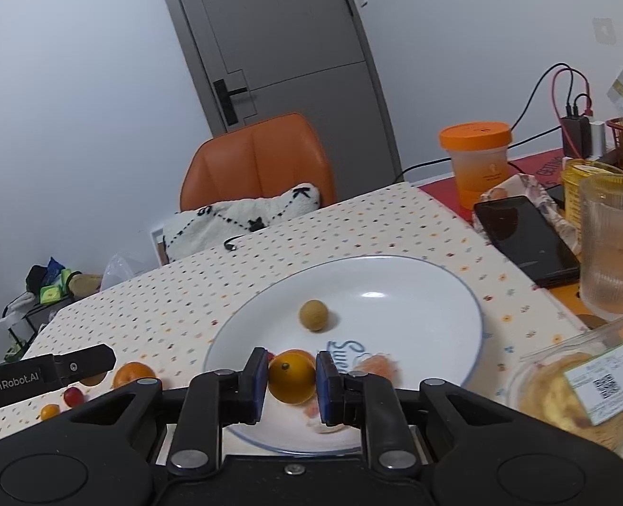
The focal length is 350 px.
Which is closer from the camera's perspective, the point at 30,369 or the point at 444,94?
the point at 30,369

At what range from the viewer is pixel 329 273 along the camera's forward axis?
13.38 inches

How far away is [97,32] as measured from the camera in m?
1.317

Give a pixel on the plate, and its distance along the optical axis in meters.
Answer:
(403, 286), 0.302 meters

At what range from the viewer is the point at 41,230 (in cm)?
162.4

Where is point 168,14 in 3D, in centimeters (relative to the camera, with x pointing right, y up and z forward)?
(-69.1, 120.3, 137.2)

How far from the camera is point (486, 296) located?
28.7cm

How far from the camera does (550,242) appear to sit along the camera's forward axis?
30.4cm

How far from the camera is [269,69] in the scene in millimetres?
1577

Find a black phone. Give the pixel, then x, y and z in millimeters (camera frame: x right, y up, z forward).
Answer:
(522, 239), at (220, 17, 323)

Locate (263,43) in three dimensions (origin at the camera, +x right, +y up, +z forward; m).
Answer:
(-0.224, 1.033, 1.520)

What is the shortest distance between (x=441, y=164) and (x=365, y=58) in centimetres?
72.2

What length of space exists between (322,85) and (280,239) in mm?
1386

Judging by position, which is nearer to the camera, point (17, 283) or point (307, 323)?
point (307, 323)

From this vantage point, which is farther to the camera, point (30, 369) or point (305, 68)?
point (305, 68)

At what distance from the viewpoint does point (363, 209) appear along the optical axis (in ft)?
1.825

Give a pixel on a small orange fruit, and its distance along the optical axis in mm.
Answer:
[292, 375], 123 mm

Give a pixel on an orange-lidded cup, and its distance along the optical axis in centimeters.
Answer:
(477, 161), 41.4 centimeters

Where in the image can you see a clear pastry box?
(593, 377)

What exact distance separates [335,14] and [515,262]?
5.681 ft

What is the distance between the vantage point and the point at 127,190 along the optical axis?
1.667 metres

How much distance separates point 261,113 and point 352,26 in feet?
2.211

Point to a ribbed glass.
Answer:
[617,253]
